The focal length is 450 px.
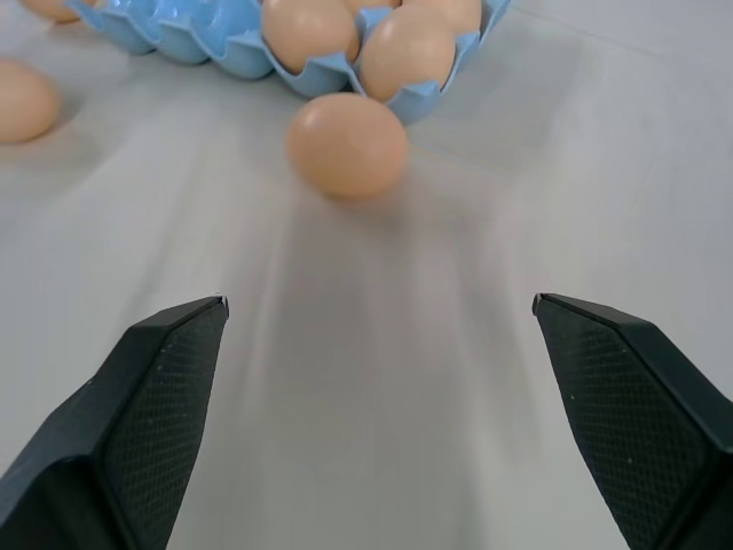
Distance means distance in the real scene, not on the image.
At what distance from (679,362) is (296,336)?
0.113m

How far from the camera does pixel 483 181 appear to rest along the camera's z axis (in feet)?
0.653

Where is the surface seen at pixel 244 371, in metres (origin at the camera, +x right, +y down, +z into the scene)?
(-0.038, 0.032, 0.147)

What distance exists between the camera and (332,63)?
20.9 cm

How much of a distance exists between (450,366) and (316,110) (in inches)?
4.37

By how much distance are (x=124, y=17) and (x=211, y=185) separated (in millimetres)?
122

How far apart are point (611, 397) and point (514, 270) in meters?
0.096

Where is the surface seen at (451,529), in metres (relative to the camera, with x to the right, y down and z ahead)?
(0.024, 0.067, 0.117)

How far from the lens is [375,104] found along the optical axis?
185mm

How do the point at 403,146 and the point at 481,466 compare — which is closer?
the point at 481,466

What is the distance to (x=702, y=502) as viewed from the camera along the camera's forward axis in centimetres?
5.7

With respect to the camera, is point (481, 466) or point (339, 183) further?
point (339, 183)

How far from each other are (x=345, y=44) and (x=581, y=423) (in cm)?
19.9

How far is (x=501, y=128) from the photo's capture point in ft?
0.733

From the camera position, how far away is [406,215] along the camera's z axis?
0.616 feet

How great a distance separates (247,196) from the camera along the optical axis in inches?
7.92

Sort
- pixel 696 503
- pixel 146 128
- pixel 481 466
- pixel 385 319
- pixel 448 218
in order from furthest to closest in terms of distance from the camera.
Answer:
pixel 146 128
pixel 448 218
pixel 385 319
pixel 481 466
pixel 696 503

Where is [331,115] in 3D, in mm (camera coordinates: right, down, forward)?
(-11, -61, 177)

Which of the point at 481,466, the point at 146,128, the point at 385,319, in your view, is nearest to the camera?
the point at 481,466

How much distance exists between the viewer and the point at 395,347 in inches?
5.93

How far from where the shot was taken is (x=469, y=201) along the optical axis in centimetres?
19.1

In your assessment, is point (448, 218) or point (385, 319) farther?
point (448, 218)

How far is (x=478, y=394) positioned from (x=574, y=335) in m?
0.058
